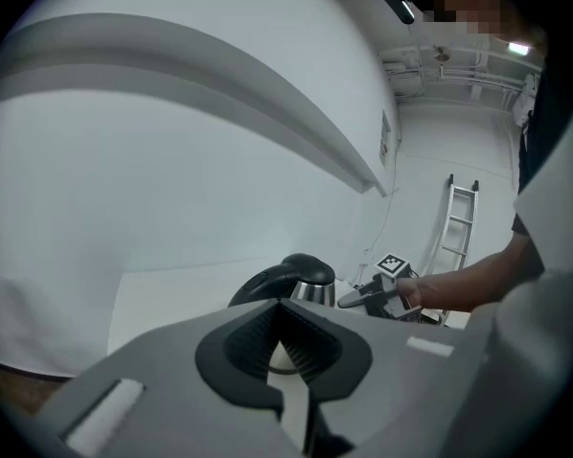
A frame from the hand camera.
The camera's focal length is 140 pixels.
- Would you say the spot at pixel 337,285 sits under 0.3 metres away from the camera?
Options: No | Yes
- No
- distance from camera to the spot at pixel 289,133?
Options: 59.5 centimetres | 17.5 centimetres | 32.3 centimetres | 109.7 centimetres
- 59.5 centimetres
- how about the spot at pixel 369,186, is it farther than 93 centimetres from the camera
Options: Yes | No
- Yes
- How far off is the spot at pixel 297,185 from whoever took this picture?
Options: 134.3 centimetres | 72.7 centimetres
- 72.7 centimetres
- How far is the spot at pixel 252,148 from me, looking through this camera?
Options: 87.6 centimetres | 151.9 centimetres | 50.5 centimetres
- 50.5 centimetres
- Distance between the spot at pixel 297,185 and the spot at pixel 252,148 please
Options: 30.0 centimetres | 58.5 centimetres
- 30.0 centimetres
